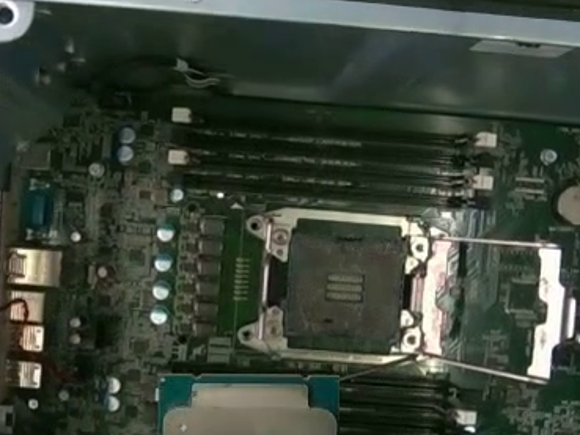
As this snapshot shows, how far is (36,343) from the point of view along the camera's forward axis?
0.286 m

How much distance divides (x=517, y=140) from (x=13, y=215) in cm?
25.3

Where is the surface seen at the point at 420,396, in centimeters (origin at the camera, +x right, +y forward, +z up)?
(6.5, 32.4, -9.1)

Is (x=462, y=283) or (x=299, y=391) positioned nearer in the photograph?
(x=299, y=391)

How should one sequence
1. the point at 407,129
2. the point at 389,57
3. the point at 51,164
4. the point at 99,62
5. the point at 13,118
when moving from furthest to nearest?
1. the point at 407,129
2. the point at 51,164
3. the point at 99,62
4. the point at 389,57
5. the point at 13,118

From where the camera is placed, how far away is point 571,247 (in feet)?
1.109

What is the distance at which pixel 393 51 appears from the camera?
0.218 metres

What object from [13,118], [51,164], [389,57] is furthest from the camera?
[51,164]

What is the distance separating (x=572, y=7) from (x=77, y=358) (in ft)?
0.837

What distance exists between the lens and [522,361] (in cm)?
33.4

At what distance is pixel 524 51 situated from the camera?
0.220 meters

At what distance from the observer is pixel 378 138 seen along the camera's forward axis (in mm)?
322

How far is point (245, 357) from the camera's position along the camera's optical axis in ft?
1.032

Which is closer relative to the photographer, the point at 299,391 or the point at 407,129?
the point at 299,391

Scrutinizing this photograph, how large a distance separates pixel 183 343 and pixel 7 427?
0.302 ft

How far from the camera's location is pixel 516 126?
334 millimetres

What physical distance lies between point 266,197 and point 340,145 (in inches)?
1.78

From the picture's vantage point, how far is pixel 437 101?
0.308 meters

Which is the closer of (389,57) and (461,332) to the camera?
(389,57)

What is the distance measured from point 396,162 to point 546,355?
0.112 m

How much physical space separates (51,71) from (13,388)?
0.522ft

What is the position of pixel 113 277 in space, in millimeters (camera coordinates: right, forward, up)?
(-89, 306, -30)

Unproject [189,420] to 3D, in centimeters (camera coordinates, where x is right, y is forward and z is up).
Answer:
(-2.5, 14.9, -5.0)
